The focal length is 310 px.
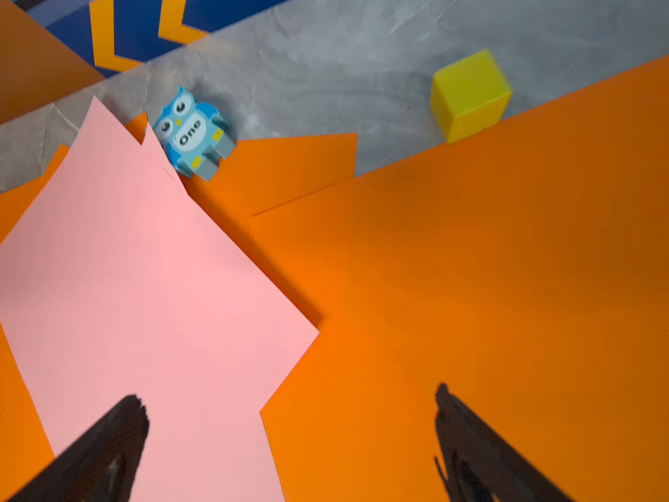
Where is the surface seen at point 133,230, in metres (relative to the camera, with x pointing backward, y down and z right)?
(-0.245, -0.016, -0.173)

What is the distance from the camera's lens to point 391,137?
8.48 inches

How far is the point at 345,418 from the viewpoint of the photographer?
7.51 inches

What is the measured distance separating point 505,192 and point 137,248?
10.59 inches

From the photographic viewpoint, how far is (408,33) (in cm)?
22.7

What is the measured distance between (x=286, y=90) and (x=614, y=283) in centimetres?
23.0

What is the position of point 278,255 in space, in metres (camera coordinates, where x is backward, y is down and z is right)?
(-0.216, 0.002, -0.040)

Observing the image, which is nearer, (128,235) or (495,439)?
(495,439)

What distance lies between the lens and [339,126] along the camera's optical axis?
0.225 m

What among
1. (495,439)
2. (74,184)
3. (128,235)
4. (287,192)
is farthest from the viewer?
(74,184)

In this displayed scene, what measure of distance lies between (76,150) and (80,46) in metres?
0.097

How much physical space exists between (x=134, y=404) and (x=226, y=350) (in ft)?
0.428

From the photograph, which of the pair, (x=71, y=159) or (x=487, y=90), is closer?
(x=487, y=90)

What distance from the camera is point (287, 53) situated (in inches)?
9.65

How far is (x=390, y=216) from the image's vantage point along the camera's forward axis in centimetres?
20.6

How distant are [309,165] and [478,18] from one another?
145 mm

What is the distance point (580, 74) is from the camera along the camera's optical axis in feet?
0.656

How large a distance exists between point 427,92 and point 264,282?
6.40 inches

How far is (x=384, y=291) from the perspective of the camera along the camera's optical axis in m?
0.199

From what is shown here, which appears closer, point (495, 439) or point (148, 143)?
point (495, 439)

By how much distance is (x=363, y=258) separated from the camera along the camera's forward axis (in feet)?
0.671

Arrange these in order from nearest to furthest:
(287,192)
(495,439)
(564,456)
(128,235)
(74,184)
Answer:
(495,439) < (564,456) < (287,192) < (128,235) < (74,184)

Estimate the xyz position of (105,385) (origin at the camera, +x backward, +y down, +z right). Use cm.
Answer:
(-22.5, 9.9, -17.9)
